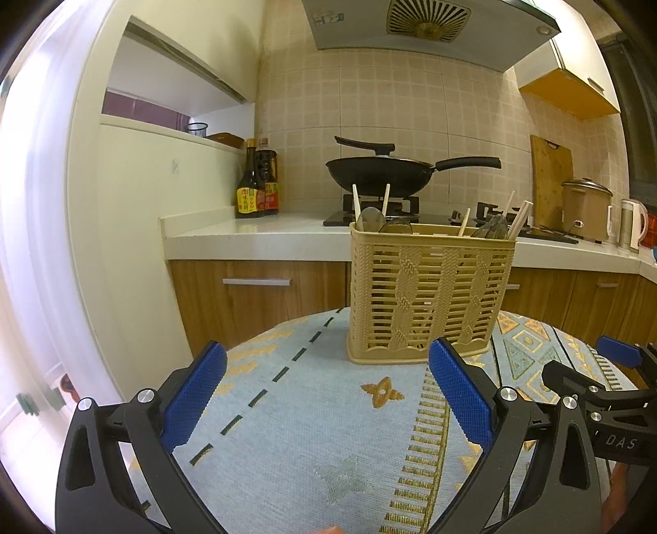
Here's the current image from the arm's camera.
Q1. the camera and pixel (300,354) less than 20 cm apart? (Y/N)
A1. N

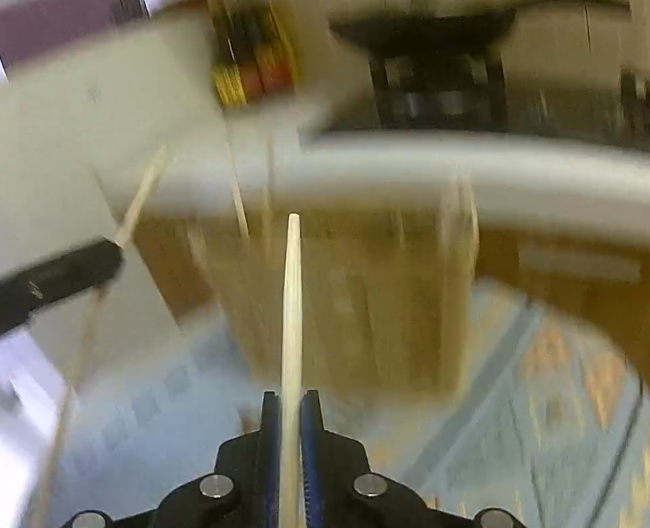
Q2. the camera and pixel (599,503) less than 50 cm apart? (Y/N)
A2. Y

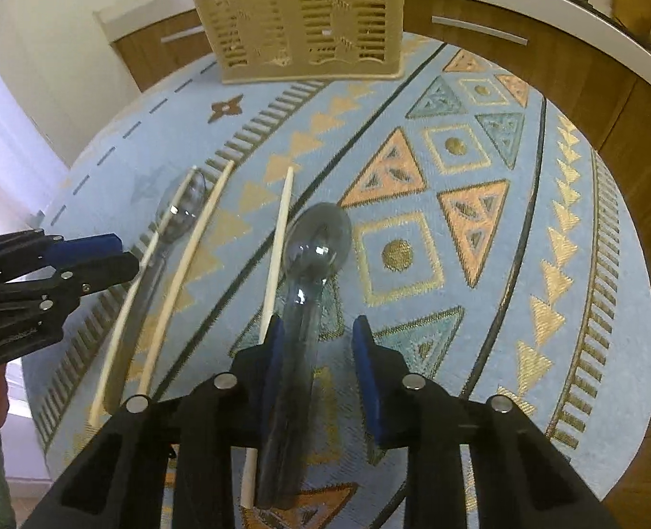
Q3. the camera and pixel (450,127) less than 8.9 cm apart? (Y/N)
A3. N

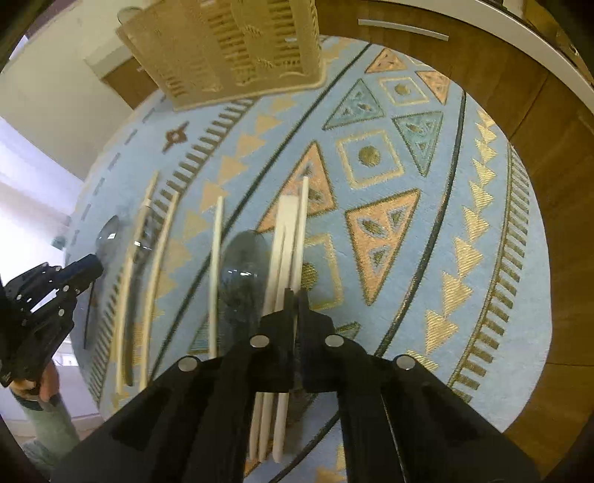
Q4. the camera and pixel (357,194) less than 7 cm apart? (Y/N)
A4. N

